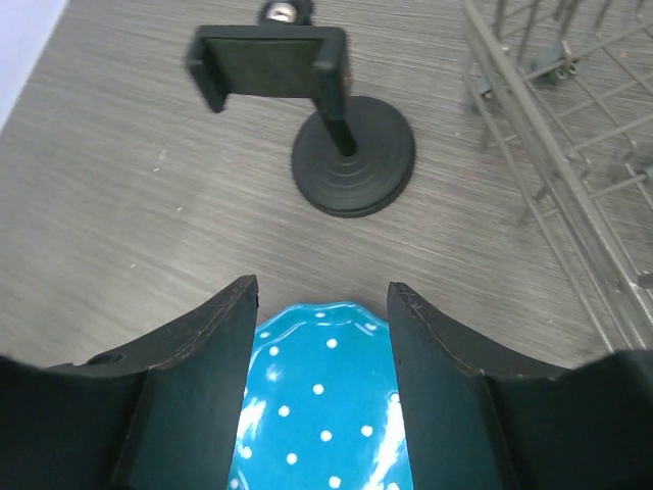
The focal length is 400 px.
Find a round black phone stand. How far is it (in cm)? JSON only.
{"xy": [348, 186], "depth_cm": 33.8}
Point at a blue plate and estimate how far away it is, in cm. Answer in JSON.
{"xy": [320, 426], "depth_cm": 30.9}
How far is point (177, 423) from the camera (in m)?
0.075
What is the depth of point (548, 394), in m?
0.045
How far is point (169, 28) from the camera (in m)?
0.452
